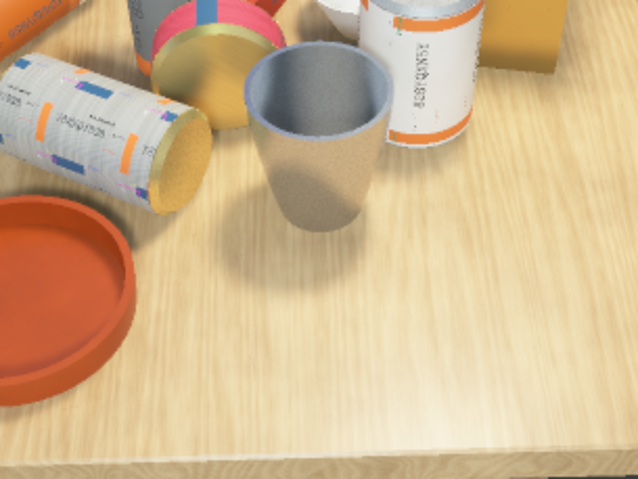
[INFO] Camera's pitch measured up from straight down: 42 degrees
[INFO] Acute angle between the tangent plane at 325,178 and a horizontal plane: 80 degrees
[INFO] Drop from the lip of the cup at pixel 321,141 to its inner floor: 0.083 metres
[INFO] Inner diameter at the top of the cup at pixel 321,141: 0.076 metres
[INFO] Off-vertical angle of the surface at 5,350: 90 degrees
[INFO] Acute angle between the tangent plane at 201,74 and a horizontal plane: 90 degrees
